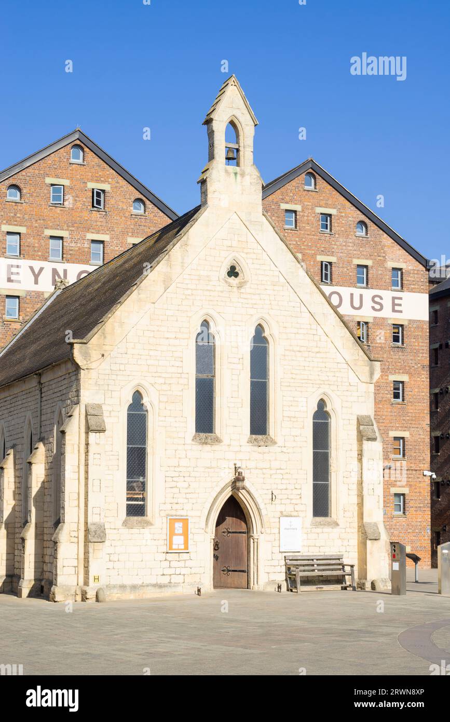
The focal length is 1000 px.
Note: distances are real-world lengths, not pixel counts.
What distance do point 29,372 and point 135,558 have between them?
7.68 meters

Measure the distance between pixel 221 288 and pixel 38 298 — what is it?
701 inches

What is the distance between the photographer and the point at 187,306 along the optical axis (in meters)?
27.5

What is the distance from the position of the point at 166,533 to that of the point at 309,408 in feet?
18.6

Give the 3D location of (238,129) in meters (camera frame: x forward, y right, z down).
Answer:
(29.41, 0.40, -6.85)

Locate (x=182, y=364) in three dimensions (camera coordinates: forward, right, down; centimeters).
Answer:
(2723, -115, 11)

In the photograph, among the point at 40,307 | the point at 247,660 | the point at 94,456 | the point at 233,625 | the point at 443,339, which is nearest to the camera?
the point at 247,660

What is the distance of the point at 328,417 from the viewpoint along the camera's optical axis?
95.3 feet

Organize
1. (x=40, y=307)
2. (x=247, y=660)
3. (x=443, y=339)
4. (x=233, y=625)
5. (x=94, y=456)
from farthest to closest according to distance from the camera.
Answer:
(x=443, y=339), (x=40, y=307), (x=94, y=456), (x=233, y=625), (x=247, y=660)

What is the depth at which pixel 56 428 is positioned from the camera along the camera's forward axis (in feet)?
90.2

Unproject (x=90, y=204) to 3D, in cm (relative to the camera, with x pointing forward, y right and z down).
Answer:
(4588, -622, -721)

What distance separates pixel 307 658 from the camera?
561 inches

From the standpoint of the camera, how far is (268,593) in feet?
87.4

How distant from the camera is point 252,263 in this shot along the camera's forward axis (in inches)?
1130

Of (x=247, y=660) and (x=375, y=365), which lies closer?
(x=247, y=660)

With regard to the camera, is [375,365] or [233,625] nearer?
[233,625]

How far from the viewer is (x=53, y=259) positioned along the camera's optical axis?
44781 mm

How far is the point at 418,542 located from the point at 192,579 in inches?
951

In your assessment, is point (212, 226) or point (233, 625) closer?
point (233, 625)

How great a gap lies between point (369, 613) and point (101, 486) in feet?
25.3

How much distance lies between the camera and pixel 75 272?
45.2 metres

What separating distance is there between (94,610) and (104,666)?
9222mm

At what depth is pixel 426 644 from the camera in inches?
625
